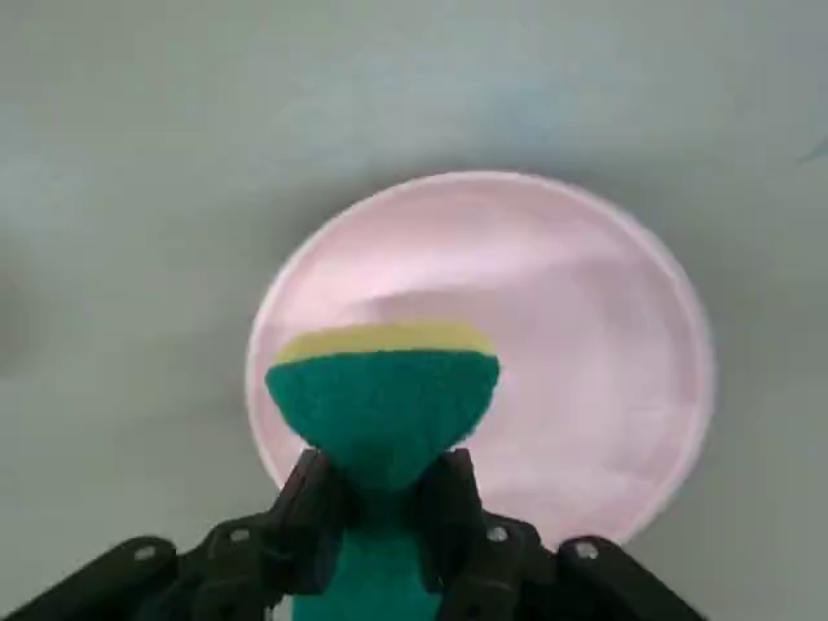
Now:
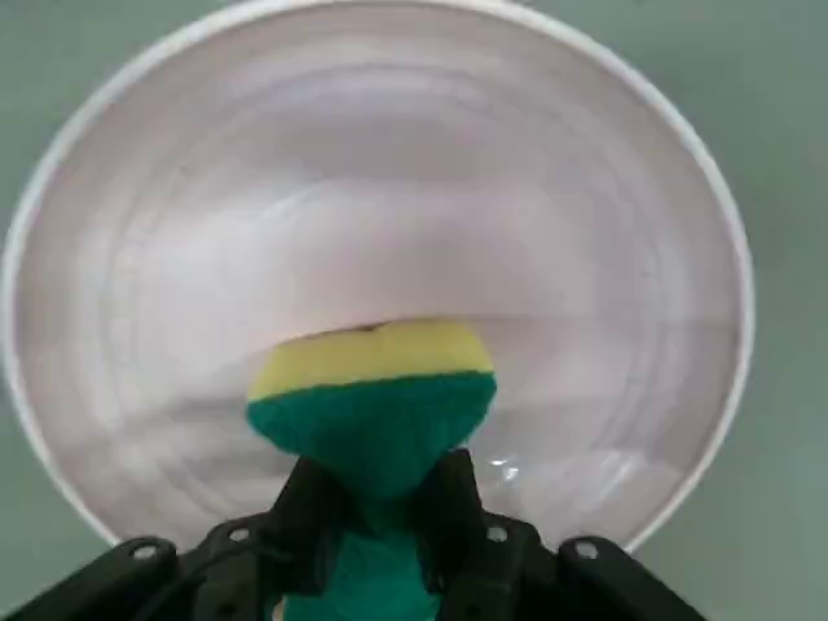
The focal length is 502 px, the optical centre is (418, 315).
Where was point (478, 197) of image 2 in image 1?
[528, 280]
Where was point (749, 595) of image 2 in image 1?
[737, 594]
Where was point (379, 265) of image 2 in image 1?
[464, 319]
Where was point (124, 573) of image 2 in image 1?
on the gripper
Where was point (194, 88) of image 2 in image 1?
[369, 215]
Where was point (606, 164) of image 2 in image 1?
[609, 264]
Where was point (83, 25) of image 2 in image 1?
[309, 179]
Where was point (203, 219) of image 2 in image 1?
[360, 286]
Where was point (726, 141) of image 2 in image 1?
[690, 251]
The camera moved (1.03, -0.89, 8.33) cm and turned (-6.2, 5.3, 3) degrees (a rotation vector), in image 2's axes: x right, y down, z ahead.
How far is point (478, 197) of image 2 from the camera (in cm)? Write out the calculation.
In image 1: (528, 280)
Lens distortion: small
Corrected for the turn = (528, 280) rotated by (6.2, -5.3, -3) degrees = (478, 221)
Parallax in y = 221 - 197 = 24 px
Pixels from centre = 221 - 315 = -94 px
Depth = (focal length * move down - pixels from centre * move ahead) / parallax = (502 * (-0.89) - (-94) * 8.33) / 24 = (-446.78 - (-783.02)) / 24 = 336.24 / 24 = 14.0 cm
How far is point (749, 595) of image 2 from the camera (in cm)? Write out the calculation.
In image 1: (737, 594)
Lens distortion: small
Corrected for the turn = (737, 594) rotated by (6.2, -5.3, -3) degrees = (673, 501)
Parallax in y = 501 - 595 = -94 px
Pixels from centre = 501 - 315 = 186 px
Depth = (focal length * move down - pixels from centre * move ahead) / parallax = (502 * (-0.89) - 186 * 8.33) / (-94) = (-446.78 - 1549.38) / (-94) = -1996.16 / (-94) = 21.2 cm
